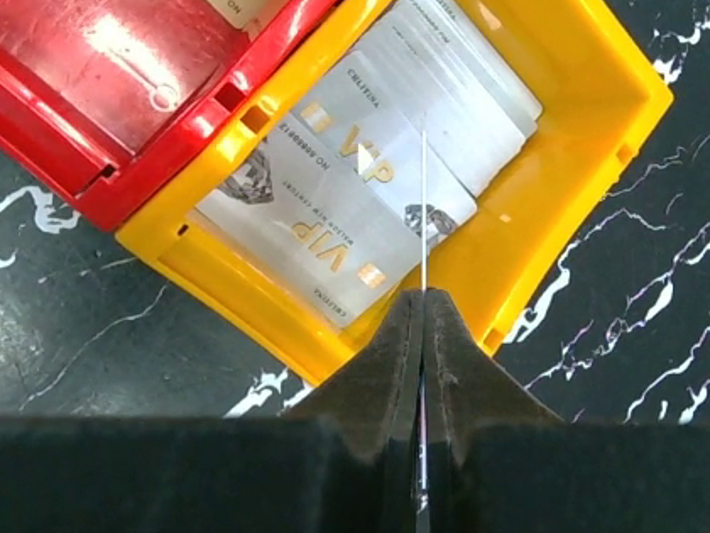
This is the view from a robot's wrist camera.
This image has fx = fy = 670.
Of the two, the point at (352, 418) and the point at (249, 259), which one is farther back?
point at (249, 259)

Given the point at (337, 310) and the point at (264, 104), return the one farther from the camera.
point at (337, 310)

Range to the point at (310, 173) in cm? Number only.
26.4

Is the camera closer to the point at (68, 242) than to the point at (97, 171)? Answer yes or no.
no

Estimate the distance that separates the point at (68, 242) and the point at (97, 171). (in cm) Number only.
5.1

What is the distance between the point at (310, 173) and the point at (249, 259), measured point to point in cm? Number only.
4.3

